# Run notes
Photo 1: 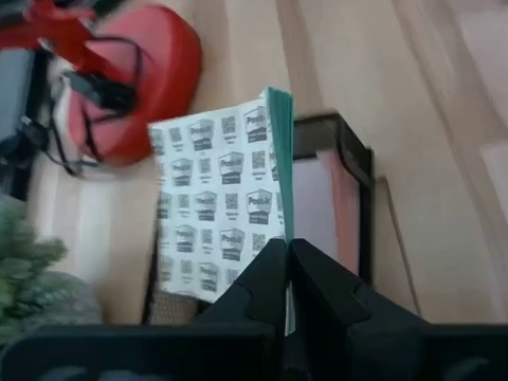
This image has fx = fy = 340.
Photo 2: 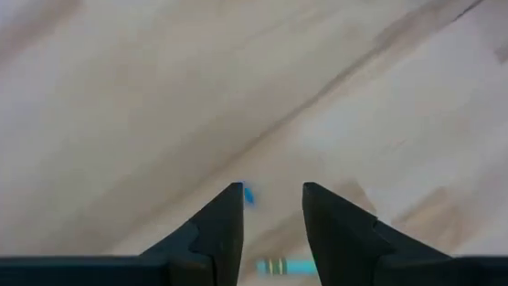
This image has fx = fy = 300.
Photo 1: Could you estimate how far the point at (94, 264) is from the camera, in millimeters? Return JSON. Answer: {"result_mm": 308}
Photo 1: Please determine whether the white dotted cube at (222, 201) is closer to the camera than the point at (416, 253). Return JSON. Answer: {"result": true}
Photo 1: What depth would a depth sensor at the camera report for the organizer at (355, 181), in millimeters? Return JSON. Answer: {"result_mm": 174}
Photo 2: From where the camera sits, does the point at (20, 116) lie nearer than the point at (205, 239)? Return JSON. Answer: {"result": false}
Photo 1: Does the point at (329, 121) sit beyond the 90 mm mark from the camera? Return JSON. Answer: {"result": true}
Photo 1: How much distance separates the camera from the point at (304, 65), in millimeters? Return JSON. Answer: {"result_mm": 251}
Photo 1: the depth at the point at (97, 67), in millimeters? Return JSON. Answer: {"result_mm": 284}
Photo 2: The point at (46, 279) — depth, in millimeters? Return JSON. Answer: {"result_mm": 35}
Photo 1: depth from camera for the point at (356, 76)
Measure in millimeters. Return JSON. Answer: {"result_mm": 227}
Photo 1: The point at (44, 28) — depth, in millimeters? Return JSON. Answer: {"result_mm": 247}
